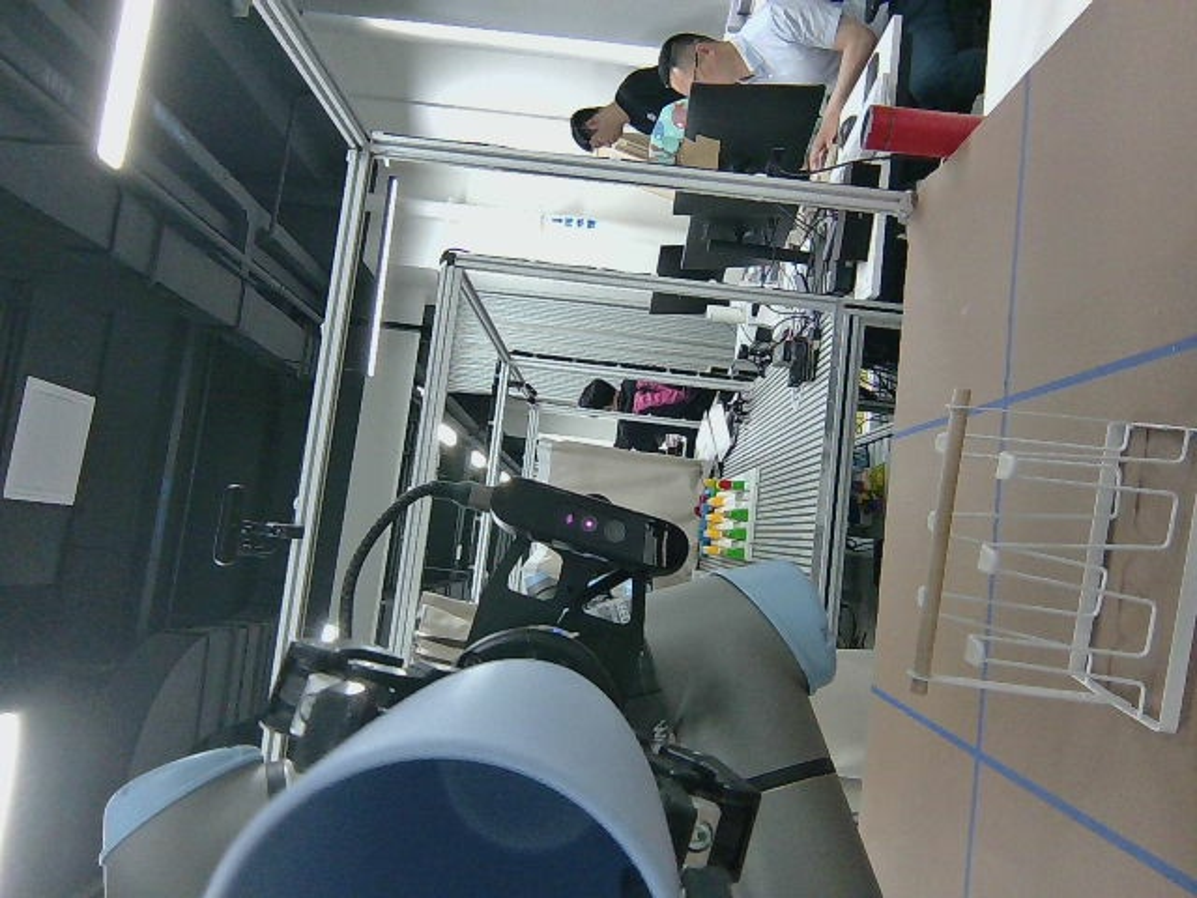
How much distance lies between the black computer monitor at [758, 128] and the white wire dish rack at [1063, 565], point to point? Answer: Roughly 153.5 cm
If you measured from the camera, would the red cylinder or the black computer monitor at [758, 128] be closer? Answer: The red cylinder
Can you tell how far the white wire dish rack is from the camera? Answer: Roughly 82.1 cm
